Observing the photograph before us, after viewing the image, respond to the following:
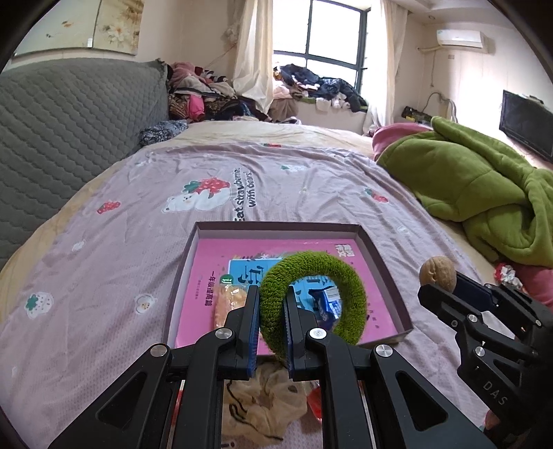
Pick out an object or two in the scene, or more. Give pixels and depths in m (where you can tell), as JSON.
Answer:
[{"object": "shallow tray", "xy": [277, 227], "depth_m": 0.368}, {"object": "fuzzy green ring", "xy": [313, 301]}, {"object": "pink book", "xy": [277, 249], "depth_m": 0.352}, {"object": "crumpled beige cloth", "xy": [263, 401], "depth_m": 0.143}, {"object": "green blanket", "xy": [477, 193]}, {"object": "yellowish wrapped snack", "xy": [226, 302], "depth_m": 0.236}]

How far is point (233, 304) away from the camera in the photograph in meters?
0.24

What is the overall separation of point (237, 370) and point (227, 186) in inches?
19.04

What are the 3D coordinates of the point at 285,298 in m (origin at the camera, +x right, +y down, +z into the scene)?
(0.006, 0.032, 0.107)

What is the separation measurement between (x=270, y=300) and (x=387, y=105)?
9.501 ft

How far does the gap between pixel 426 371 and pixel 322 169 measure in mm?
597

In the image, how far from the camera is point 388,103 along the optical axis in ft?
6.52

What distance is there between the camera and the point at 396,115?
7.438ft

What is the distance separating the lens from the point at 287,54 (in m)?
2.29

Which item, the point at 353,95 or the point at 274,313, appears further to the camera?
the point at 353,95

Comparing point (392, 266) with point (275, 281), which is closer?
point (275, 281)

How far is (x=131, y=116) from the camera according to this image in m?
0.82

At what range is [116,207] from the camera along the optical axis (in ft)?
1.34

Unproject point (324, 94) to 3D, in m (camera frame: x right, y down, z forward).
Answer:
(0.655, -1.813, 2.226)

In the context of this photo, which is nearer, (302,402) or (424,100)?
(302,402)

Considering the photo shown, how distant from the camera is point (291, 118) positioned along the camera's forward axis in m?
2.16

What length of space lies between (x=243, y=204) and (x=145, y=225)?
0.21 meters

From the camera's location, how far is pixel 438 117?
0.54 meters
